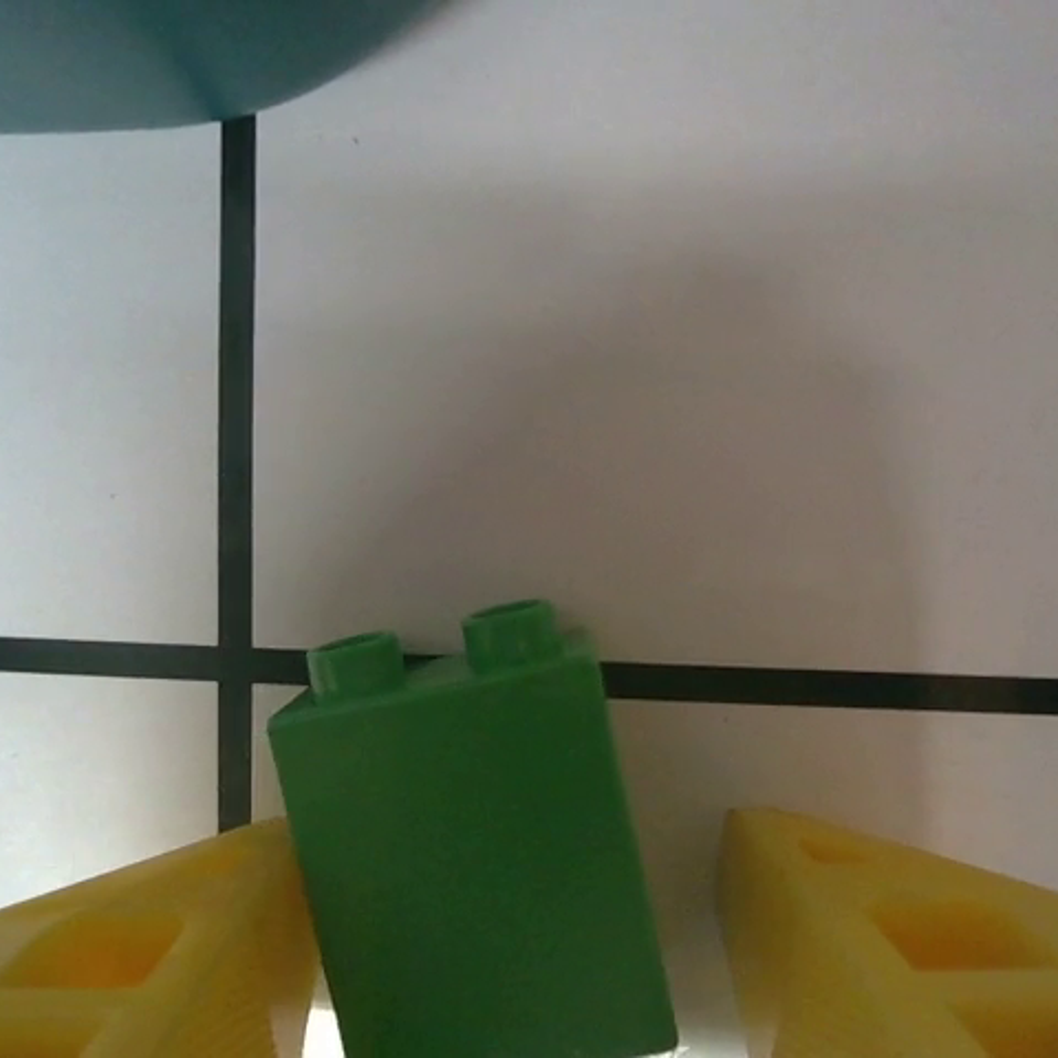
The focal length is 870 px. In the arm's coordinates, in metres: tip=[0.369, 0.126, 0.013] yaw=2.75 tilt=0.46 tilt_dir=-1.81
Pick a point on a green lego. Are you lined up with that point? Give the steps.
Green lego: pixel (468, 849)
Where the gripper would land: (516, 859)
Gap right in the picture ≈ -0.004 m
Gap up in the picture ≈ 0.007 m
Picture right, in the arm's axes = (cos(yaw), sin(yaw)) = (cos(2.75), sin(2.75)) = (-0.924, 0.382)
Picture up, in the arm's axes = (-sin(yaw), cos(yaw)) = (-0.382, -0.924)
Move = gap right × picture right + gap up × picture up = -0.004 × (-0.924, 0.382) + 0.007 × (-0.382, -0.924) = (0.001, -0.008) m
New position = tip + move = (0.369, 0.126) + (0.001, -0.008) = (0.370, 0.118) m
Length of the move = √(0.001² + (-0.008)²) = 0.008 m
Lined up (within 0.02 m)? 0.008 < 0.02, so yes
